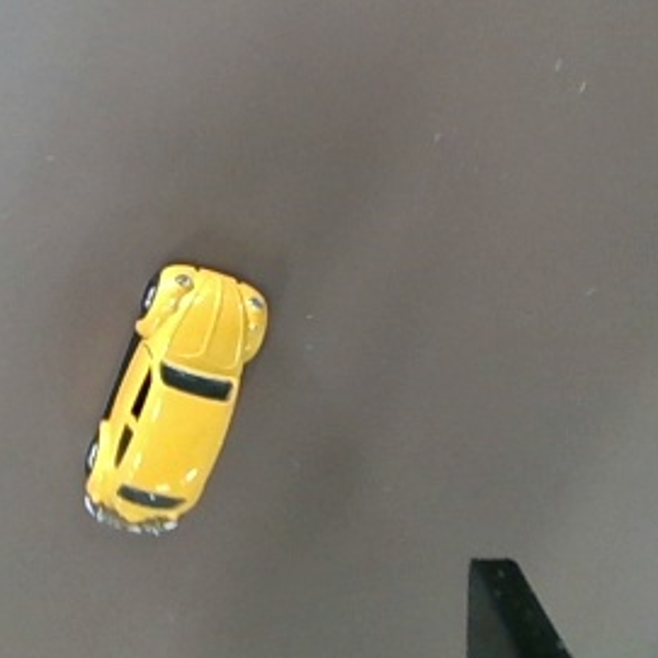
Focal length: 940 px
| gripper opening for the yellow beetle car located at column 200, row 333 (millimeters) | 47 |
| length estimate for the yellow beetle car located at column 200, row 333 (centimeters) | 11.5 |
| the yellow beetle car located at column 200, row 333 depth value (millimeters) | 359 |
